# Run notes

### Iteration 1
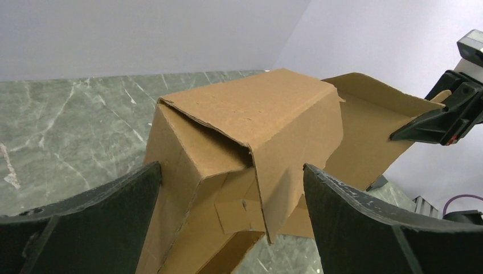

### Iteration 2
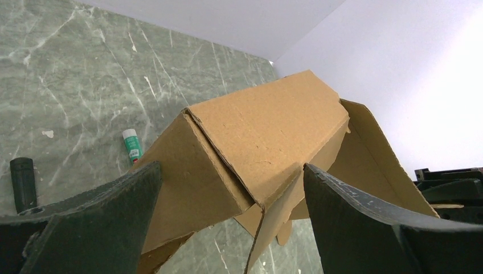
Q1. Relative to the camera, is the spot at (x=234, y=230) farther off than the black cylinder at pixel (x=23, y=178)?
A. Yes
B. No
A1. A.

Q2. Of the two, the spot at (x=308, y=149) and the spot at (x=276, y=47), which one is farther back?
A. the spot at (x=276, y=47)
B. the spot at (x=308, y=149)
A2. A.

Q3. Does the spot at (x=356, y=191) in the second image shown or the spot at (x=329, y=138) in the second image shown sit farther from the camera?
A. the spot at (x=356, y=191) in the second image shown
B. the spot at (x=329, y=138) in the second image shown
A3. B.

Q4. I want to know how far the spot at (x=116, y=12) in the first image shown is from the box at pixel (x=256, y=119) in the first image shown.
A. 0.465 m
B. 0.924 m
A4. A.

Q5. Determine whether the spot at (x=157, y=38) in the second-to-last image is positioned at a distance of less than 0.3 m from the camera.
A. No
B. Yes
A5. A.

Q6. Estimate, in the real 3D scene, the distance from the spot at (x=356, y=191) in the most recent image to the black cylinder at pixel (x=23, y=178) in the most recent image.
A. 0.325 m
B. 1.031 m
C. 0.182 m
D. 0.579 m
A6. A.

